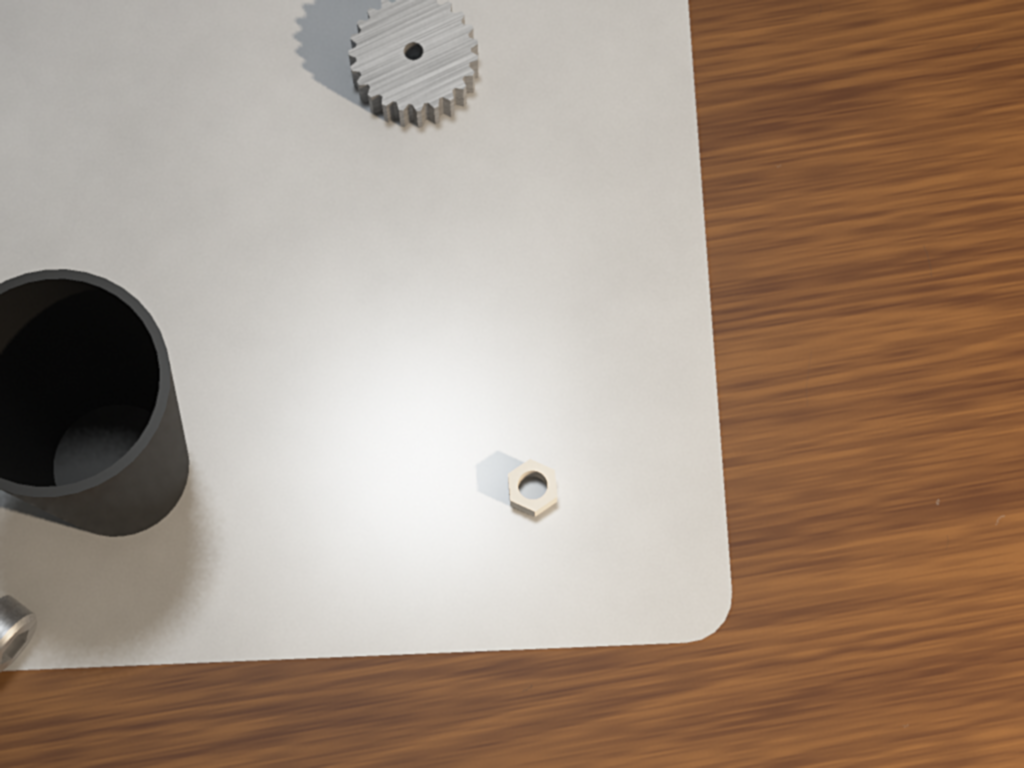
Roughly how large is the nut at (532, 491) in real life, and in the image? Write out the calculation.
Actual span ≈ 1.9 cm
Edge pixels: (530, 459), (534, 515)
Span in the image = sqrt((534 - 530)^2 + (515 - 459)^2) = 56 px
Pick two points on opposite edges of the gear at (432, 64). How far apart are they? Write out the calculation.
Actual span ≈ 4.6 cm
Edge pixels: (350, 64), (478, 64)
Span in the image = 478 - 350 = 128 px
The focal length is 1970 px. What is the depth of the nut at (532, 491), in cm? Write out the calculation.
Distance from the camera = focal length * actual span / span in the image = 1970 * 1.9 / 56 = 66.8 cm
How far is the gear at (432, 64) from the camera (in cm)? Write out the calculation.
Distance from the camera = focal length * actual span / span in the image = 1970 * 4.6 / 128 = 70.8 cm
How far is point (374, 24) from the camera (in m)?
0.71
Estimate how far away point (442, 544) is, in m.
0.67
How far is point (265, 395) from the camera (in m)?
0.69
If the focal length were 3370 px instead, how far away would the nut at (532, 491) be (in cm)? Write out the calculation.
Distance from the camera = focal length * actual span / span in the image = 3370 * 1.9 / 56 = 114.3 cm
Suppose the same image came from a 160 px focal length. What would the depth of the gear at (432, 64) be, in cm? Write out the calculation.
Distance from the camera = focal length * actual span / span in the image = 160 * 4.6 / 128 = 5.8 cm
